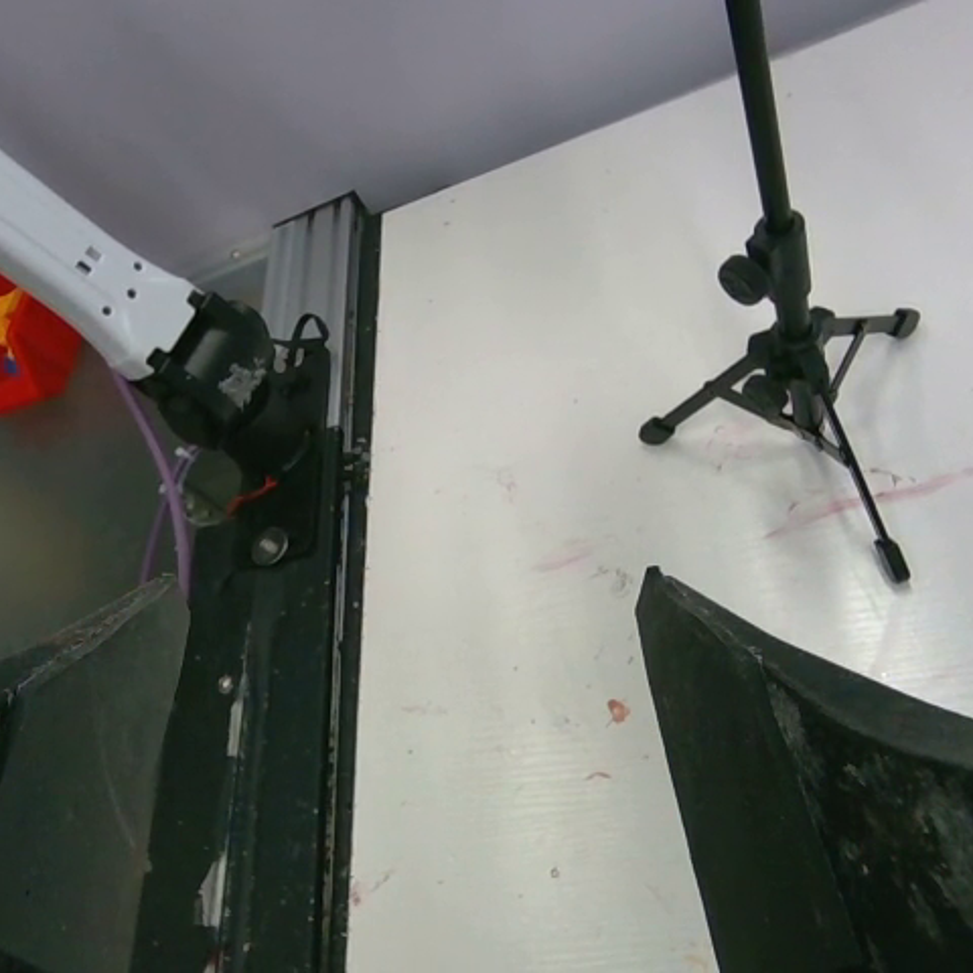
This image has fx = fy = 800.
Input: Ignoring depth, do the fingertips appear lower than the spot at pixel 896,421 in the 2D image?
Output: Yes.
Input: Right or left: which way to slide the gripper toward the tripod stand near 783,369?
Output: Right.
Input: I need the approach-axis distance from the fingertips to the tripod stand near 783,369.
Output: 20.6 centimeters.
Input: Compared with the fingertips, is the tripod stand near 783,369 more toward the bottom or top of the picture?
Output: Top.
